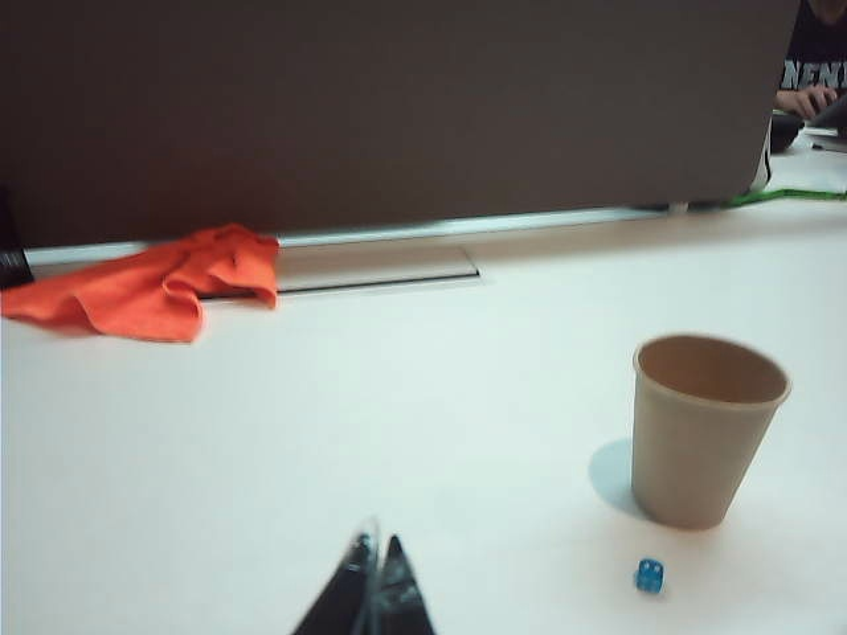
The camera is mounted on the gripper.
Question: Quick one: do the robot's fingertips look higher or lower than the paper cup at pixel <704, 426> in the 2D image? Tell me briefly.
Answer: In the 2D image, the robot's fingertips appear lower than the paper cup at pixel <704, 426>.

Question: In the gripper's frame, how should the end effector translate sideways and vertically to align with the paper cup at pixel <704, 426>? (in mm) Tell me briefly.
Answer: Go 140 millimeters to the right and 110 millimeters down.

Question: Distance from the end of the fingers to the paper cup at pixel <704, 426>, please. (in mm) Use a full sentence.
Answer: The distance from the fingertips to the paper cup at pixel <704, 426> is 246 millimeters.

